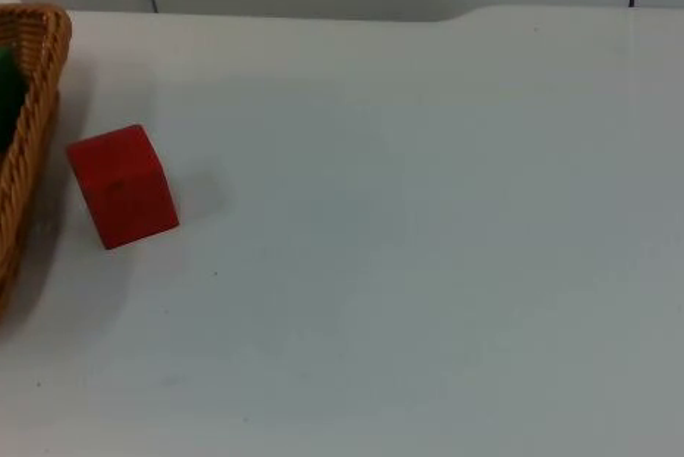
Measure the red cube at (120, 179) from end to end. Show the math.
True size ≈ 6.6 cm
Endpoints: (105, 135), (141, 239)
Apparent size = √((141 − 105)² + (239 − 135)²) = 110 px
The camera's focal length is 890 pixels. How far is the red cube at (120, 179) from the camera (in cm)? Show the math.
Depth = focal length × true size ÷ apparent size = 890 × 6.6 ÷ 110 = 53.4 cm
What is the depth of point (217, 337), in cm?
51.5
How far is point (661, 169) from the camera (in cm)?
59.1
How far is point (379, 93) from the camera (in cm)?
65.9
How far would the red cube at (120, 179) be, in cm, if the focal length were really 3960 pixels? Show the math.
Depth = focal length × true size ÷ apparent size = 3960 × 6.6 ÷ 110 = 237.6 cm
